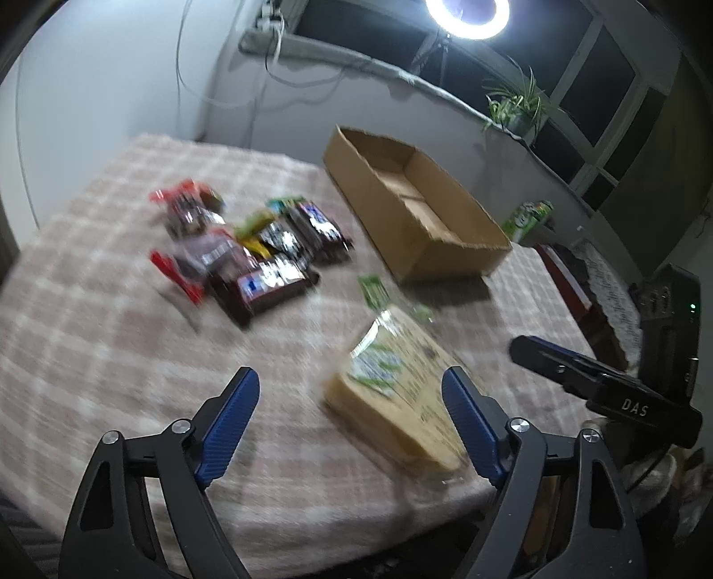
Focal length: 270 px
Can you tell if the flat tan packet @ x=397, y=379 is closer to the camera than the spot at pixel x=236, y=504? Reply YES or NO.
NO.
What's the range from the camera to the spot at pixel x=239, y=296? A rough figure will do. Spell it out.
Seventeen centimetres.
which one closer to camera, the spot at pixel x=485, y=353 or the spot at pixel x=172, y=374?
The spot at pixel x=172, y=374.
